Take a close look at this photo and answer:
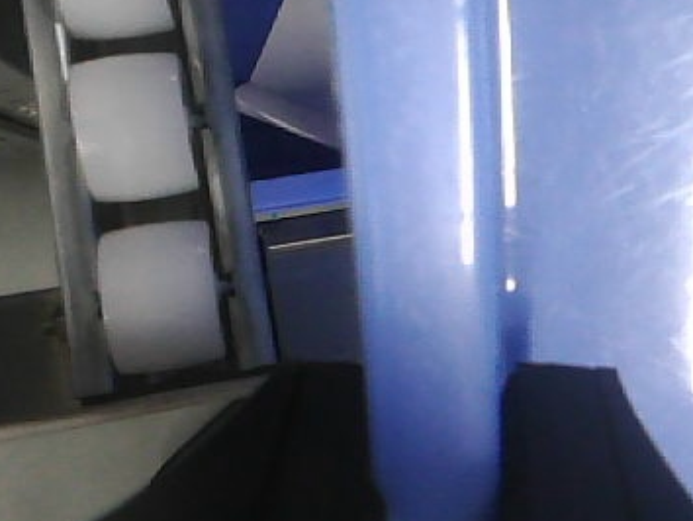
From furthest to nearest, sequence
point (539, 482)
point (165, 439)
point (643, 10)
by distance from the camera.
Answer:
point (165, 439) > point (643, 10) > point (539, 482)

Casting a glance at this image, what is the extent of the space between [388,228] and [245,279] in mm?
131

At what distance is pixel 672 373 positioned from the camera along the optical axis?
15.4 cm

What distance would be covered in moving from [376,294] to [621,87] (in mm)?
65

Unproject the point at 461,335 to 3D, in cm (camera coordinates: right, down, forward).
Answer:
(1.1, 0.7, 9.4)

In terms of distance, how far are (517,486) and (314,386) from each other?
1.08 inches

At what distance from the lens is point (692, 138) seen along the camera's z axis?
5.55 inches

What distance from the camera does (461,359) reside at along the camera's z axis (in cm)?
9.4

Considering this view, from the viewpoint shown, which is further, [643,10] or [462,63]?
[643,10]

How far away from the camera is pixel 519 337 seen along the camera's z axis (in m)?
0.150

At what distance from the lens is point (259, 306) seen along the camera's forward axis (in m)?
0.222

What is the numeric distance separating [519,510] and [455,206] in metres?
0.028

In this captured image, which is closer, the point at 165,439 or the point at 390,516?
the point at 390,516

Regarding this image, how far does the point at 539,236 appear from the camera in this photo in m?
0.148

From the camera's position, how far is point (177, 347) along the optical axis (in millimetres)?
216

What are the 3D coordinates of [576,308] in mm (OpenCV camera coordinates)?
(36, 8, 150)

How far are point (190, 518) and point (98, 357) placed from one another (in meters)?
0.143

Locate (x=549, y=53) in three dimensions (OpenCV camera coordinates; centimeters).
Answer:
(3.0, -3.0, 13.9)

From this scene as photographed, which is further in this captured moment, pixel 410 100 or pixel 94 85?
pixel 94 85

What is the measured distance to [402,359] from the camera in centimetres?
9.4

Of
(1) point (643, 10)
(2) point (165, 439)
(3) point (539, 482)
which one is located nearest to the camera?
(3) point (539, 482)

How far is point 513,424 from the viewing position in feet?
0.316

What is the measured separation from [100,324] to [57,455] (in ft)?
0.092
